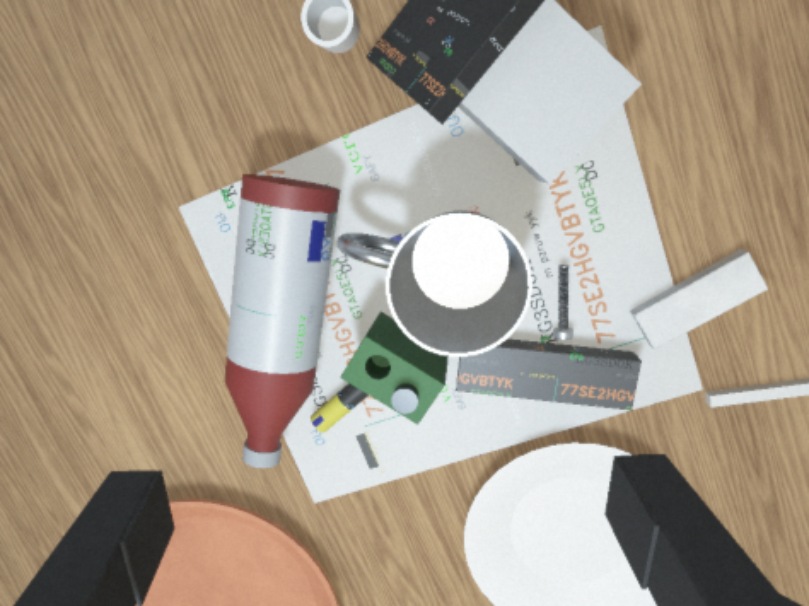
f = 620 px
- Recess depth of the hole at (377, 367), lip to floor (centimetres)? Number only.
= 2.7
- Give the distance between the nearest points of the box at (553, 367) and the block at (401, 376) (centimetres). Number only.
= 0.8
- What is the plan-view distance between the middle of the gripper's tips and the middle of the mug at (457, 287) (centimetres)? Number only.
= 1.2
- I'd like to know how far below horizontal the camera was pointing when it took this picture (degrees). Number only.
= 76
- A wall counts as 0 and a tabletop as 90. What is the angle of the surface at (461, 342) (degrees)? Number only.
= 2
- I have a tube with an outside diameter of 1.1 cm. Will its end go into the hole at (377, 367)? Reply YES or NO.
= YES
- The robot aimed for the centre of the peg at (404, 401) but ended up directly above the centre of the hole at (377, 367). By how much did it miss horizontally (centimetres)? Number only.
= 2.8
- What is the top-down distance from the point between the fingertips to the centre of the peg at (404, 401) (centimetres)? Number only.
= 9.1
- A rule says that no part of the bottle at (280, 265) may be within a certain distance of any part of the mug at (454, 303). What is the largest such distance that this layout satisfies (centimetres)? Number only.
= 1.1
